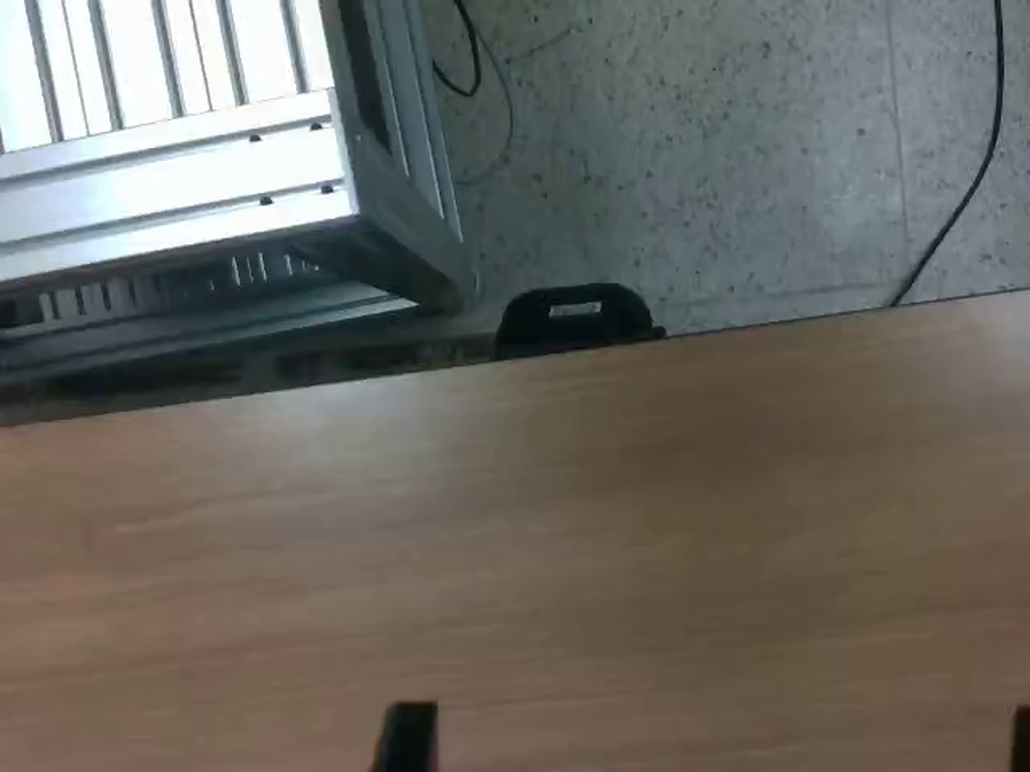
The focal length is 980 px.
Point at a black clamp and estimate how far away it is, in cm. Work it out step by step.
Location: (572, 317)
Edges: (500, 327), (646, 307)
Apparent size = sqrt((646 - 500)^2 + (327 - 307)^2) = 147 px
Physical size ≈ 12.6 cm
Depth = focal length * physical size / apparent size = 980 * 12.6 / 147 = 84.0 cm
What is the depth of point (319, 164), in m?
0.445
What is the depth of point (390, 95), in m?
1.069
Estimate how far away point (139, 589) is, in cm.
53.6
